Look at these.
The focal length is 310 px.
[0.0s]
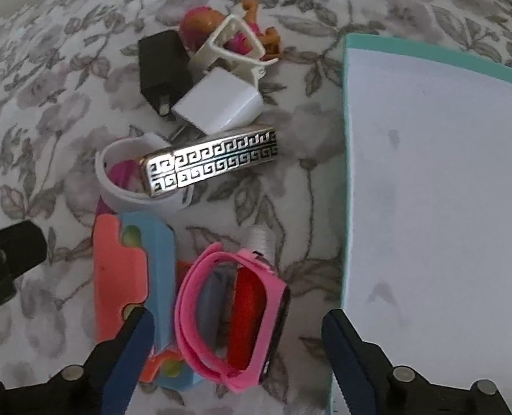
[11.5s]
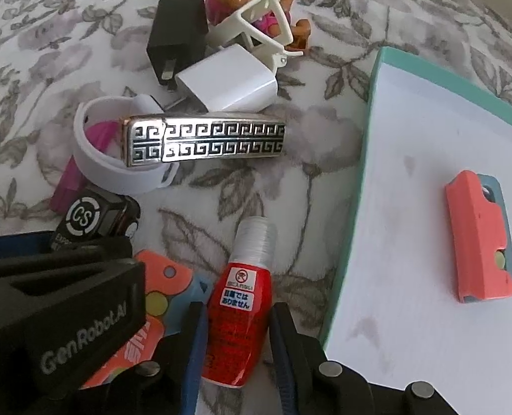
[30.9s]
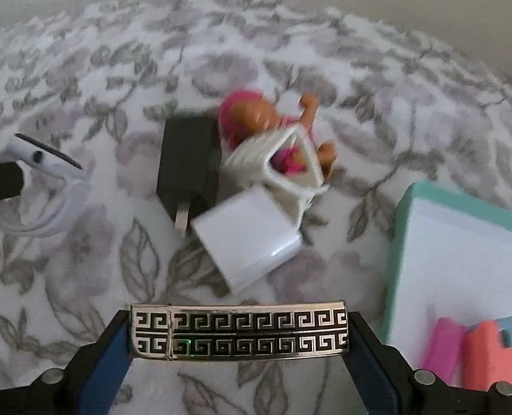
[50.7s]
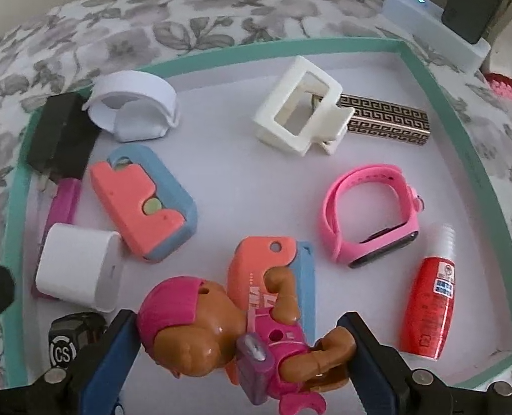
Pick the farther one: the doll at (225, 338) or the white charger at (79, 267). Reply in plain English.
Probably the white charger.
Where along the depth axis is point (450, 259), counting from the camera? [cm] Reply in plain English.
The depth is 13.6 centimeters.
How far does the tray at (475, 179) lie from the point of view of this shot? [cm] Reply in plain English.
About 15.6 centimeters.
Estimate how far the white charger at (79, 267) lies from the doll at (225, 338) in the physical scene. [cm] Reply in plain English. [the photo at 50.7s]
It comes to 8.7 centimeters.
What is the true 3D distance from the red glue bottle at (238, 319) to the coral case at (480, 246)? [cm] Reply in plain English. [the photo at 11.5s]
roughly 12.1 centimeters
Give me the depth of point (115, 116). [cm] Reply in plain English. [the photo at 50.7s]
19.1 centimeters from the camera.
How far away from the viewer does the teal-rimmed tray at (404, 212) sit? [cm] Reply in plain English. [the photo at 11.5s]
It's 14.9 centimeters away.
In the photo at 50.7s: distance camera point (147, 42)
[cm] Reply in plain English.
Somewhere near 23.5 centimeters.
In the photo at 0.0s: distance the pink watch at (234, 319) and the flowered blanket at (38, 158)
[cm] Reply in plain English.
Roughly 22.1 centimeters.
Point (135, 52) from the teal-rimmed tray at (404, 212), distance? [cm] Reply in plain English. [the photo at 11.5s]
Straight line: 20.9 centimeters.
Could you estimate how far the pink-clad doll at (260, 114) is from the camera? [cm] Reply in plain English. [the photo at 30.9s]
The camera is 17.3 centimeters from the pink-clad doll at (260, 114).
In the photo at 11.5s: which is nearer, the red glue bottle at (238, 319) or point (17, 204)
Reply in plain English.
The red glue bottle at (238, 319), by the look of it.
